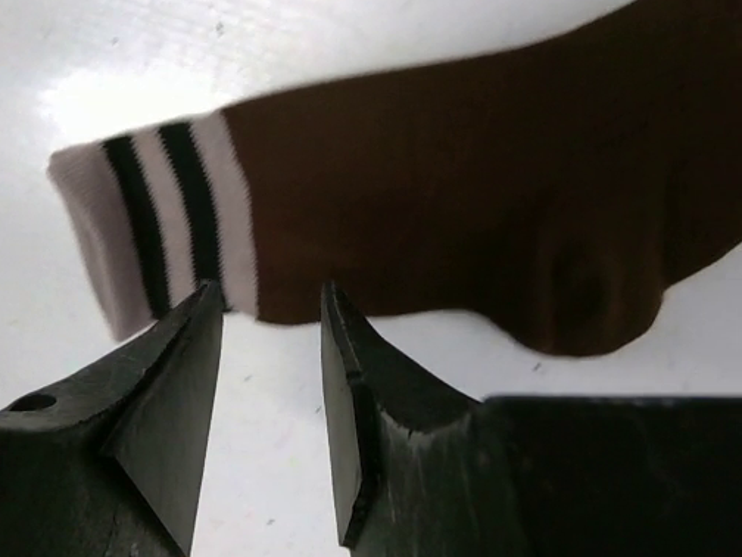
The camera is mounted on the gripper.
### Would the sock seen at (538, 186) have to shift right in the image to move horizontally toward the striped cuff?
no

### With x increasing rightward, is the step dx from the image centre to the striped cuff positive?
no

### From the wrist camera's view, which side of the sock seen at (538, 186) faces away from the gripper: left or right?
right

